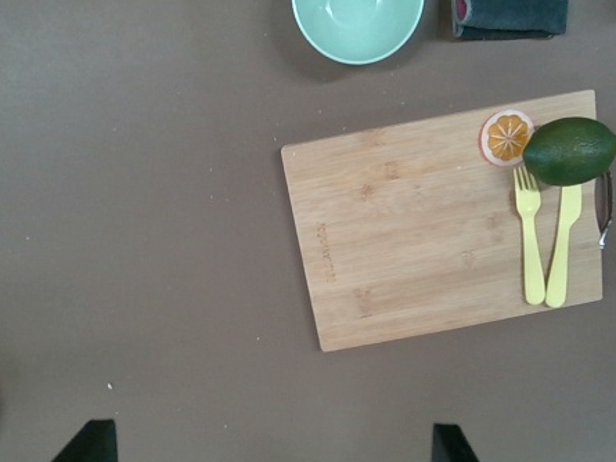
From the camera, how far is pixel (584, 311)? Roughly is fine.
About 622 millimeters
How far from the camera would you say pixel (594, 86) is? Roughly is fine.
About 560 millimeters
Estimate the distance that separates pixel (584, 311) and pixel (14, 159). Roughly is fine.
About 663 millimeters
How far is pixel (604, 403) from pixel (594, 86)? Roughly is fine.
About 384 millimeters
